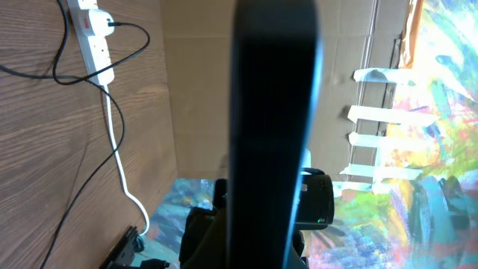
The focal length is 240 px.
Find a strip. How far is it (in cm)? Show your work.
Pixel: (393, 116)
Endpoints: (348, 113), (433, 122)
Apparent size = √((433 − 348)² + (122 − 113)²) = 85 px
True size ≈ 32.8 cm
Distance from the camera = focal length × true size ÷ apparent size = 240 × 32.8 ÷ 85 = 92.6 cm
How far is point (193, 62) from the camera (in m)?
0.94
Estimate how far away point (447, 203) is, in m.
1.04
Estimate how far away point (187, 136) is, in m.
1.04
